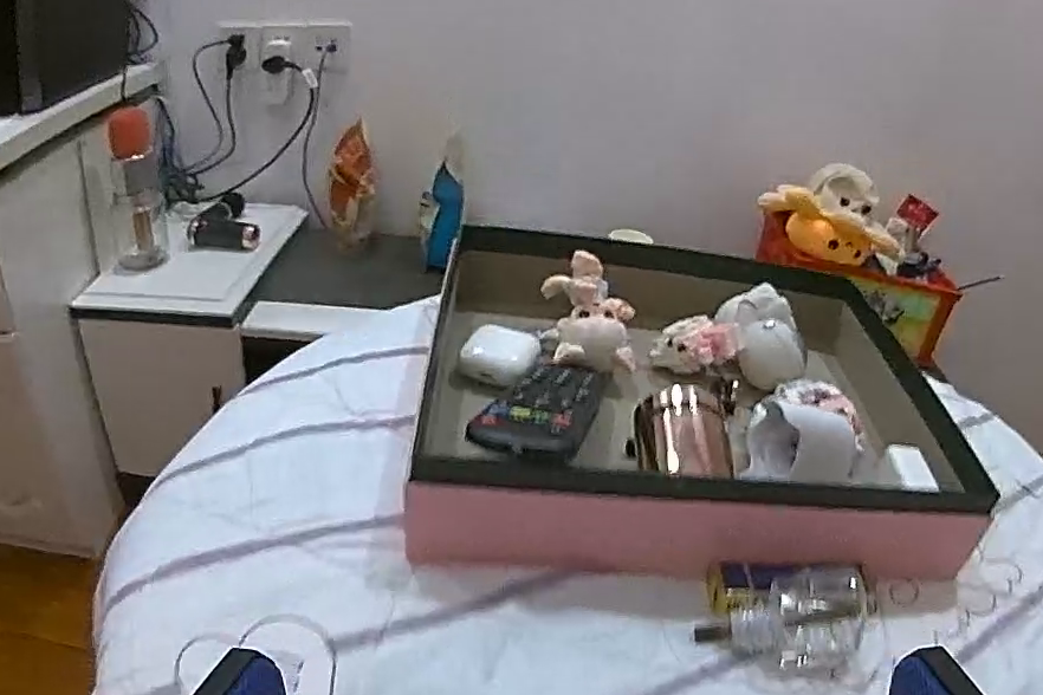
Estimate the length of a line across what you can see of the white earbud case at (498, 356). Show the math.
Actual size ~ 4.2 cm
Endpoints: (463, 347), (534, 365)
Size in pixels = sqrt((534 - 463)**2 + (365 - 347)**2) = 73 px
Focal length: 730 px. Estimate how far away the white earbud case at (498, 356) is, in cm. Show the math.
Depth = focal length * actual size / size in pixels = 730 * 4.2 / 73 = 42.0 cm
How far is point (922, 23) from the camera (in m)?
1.050
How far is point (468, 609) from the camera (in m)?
0.295
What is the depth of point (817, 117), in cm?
117.6
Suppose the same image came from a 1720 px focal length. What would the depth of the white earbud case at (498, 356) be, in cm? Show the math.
Depth = focal length * actual size / size in pixels = 1720 * 4.2 / 73 = 99.0 cm
